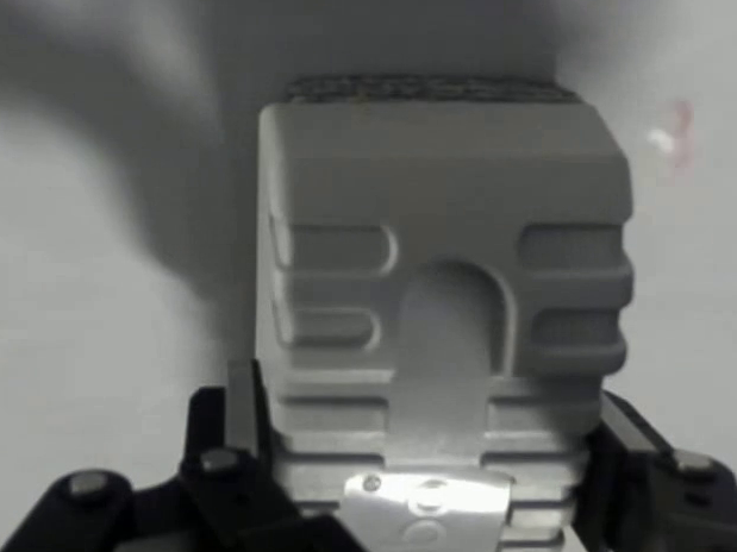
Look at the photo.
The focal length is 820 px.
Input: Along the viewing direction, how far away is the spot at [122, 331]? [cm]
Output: 20.4
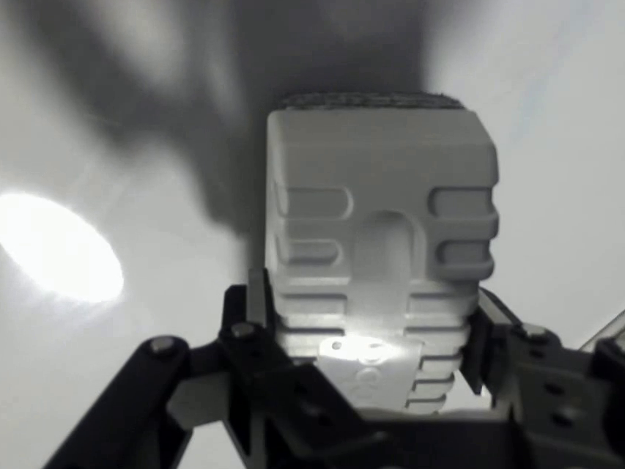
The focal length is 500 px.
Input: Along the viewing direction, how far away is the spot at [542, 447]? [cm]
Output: 8.4
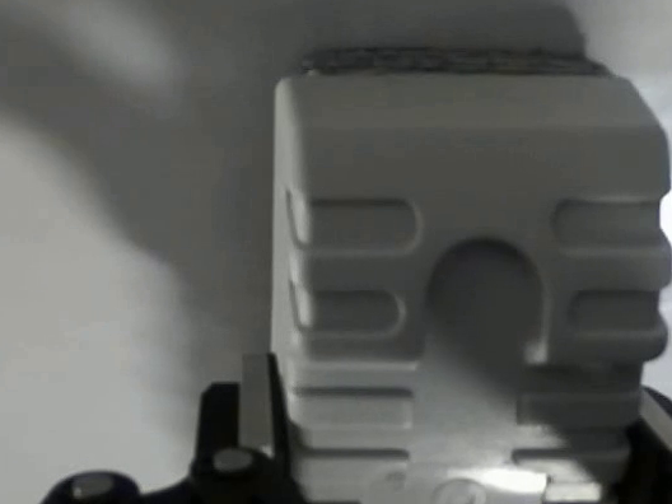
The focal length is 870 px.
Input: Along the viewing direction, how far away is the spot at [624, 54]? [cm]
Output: 16.8
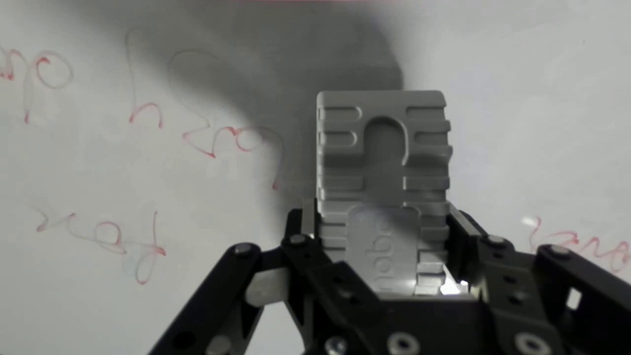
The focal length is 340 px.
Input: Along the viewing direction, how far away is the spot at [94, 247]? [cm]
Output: 23.1
